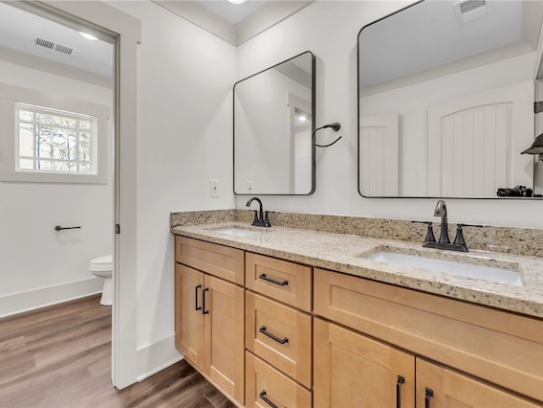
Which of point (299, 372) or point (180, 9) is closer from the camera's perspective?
point (299, 372)

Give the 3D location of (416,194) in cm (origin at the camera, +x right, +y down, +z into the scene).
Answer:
(71, -4, 131)

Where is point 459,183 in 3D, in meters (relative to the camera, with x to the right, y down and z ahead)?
(0.83, -0.09, 1.19)

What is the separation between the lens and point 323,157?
5.46ft

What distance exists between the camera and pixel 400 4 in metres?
1.37

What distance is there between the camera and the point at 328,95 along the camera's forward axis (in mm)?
1633

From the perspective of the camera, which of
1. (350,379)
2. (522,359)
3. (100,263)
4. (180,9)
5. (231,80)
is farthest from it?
(100,263)

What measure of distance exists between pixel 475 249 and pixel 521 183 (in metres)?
0.31

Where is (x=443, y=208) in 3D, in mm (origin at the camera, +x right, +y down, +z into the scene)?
(708, 18, 1103)

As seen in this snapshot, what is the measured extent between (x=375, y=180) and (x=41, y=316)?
3019 millimetres

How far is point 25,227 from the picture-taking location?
2512 mm

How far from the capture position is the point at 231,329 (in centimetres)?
133

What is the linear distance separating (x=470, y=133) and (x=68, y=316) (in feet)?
10.6

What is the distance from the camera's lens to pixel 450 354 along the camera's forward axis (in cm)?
70

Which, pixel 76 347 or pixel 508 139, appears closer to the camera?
pixel 508 139

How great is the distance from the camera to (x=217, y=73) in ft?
6.71

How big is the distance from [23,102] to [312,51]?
2687mm

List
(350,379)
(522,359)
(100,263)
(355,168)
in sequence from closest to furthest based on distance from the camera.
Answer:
(522,359)
(350,379)
(355,168)
(100,263)

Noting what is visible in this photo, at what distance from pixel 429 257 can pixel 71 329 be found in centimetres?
264

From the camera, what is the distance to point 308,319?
1004 millimetres

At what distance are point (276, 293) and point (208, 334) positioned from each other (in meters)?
0.62

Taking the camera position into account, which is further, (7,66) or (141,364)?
(7,66)

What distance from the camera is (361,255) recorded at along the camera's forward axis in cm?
105
